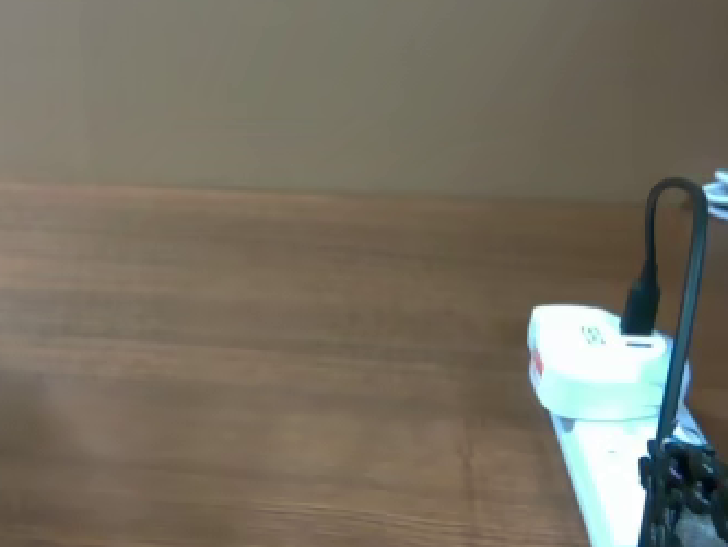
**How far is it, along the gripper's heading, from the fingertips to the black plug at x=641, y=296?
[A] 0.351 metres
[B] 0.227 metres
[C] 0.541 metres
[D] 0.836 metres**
B

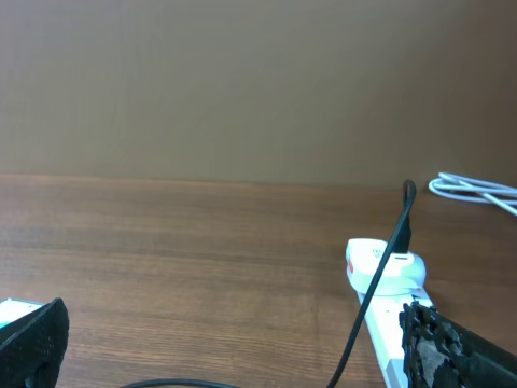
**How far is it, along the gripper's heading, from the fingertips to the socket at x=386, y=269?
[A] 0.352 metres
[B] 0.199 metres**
B

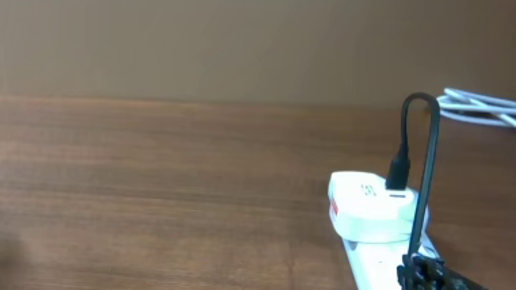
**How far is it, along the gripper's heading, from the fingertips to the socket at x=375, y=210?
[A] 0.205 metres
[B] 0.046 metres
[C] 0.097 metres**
A

